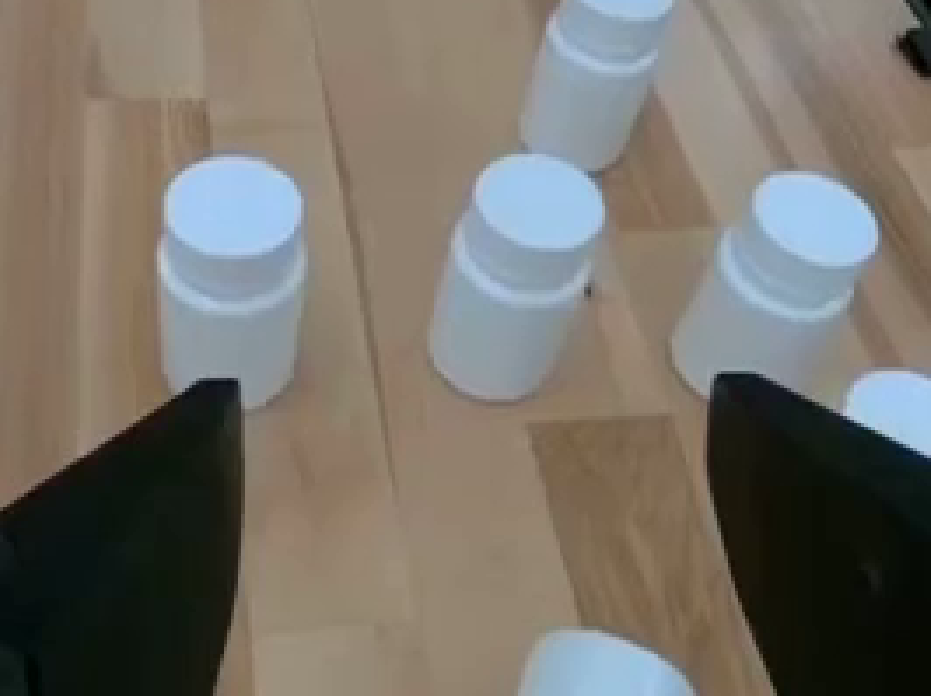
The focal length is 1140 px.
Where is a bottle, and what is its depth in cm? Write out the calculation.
Pixel: (607, 26)
Opposite edges: (545, 46), (652, 77)
Span in pixels = √((652 − 545)² + (77 − 46)²) = 111 px
Physical span ≈ 3.8 cm
Depth = focal length × physical span ÷ span in pixels = 1140 × 3.8 ÷ 111 = 39.0 cm
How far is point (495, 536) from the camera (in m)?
0.315
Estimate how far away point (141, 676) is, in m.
0.074
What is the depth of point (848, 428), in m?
0.092
